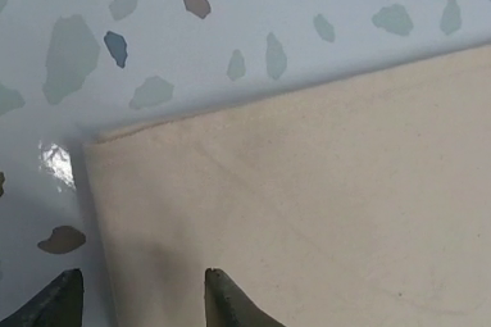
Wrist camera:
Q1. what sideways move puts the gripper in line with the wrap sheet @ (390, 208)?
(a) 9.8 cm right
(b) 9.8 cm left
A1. a

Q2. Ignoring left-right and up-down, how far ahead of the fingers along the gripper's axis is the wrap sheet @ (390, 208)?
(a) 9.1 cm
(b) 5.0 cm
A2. b

